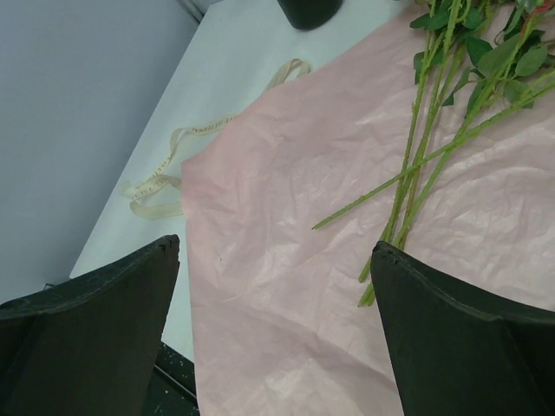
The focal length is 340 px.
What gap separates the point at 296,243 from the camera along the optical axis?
0.394 m

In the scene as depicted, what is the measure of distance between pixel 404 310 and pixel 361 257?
0.241m

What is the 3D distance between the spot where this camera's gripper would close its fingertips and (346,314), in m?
0.213

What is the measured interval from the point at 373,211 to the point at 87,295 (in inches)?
12.28

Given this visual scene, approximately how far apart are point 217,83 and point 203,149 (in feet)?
0.539

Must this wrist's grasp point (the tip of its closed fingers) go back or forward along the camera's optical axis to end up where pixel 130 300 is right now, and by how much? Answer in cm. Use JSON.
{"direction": "back", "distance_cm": 4.7}

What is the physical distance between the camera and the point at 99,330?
8.5cm

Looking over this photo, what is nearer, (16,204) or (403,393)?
(403,393)

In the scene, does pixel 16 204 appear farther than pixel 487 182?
Yes

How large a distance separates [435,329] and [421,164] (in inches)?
10.77

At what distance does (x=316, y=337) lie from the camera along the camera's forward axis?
1.104ft

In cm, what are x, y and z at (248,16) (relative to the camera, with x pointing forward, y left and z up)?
(69.2, 6.2, 39.2)

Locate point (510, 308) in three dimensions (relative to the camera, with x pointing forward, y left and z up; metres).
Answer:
(0.076, -0.053, -0.023)

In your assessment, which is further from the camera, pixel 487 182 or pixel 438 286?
pixel 487 182

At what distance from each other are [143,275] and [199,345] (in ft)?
0.974

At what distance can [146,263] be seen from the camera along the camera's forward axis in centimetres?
11.5

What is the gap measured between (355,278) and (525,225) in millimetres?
151

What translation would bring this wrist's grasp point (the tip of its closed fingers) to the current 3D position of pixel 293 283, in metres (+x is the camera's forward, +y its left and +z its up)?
(0.227, -0.019, -0.066)

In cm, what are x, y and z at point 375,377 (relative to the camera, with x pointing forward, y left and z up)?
(29.3, -8.4, -14.7)

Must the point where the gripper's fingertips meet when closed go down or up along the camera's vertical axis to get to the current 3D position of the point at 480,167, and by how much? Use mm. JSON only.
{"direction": "up", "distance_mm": 55}

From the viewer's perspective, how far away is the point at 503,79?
315 millimetres

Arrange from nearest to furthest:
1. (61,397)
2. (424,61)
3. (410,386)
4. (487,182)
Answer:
(61,397), (410,386), (487,182), (424,61)

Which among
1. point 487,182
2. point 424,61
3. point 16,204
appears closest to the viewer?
point 487,182

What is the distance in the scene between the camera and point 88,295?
0.275ft

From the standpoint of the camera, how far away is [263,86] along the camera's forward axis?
22.19 inches

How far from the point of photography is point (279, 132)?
471 millimetres

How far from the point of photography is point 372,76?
1.437 feet
